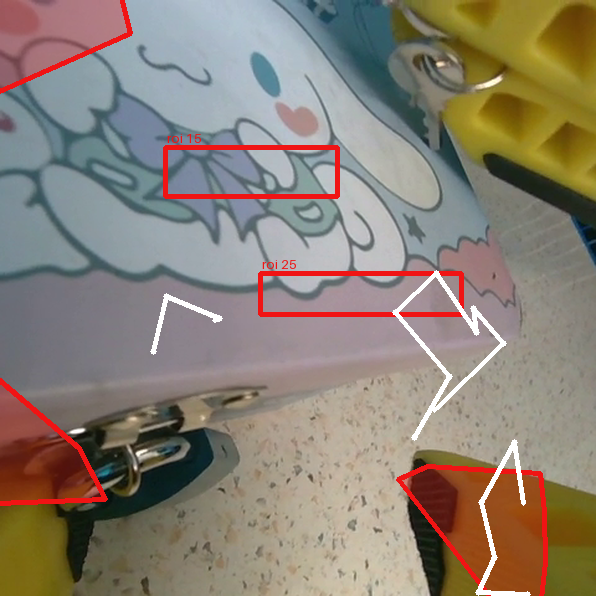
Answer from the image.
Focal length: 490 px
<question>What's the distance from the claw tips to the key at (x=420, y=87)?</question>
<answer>8.1cm.</answer>
